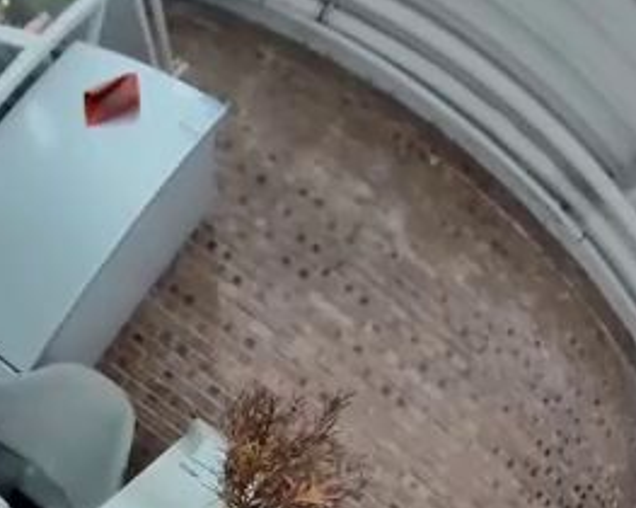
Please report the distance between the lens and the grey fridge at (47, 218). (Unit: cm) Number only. 77.1
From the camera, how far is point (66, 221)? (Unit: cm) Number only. 78.3
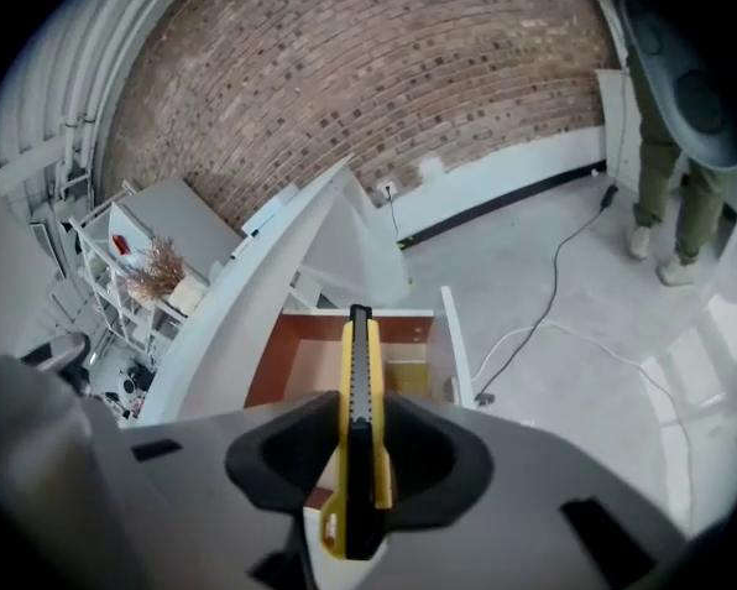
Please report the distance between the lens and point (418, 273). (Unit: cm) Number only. 115.0
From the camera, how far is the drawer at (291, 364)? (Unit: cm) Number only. 34.6
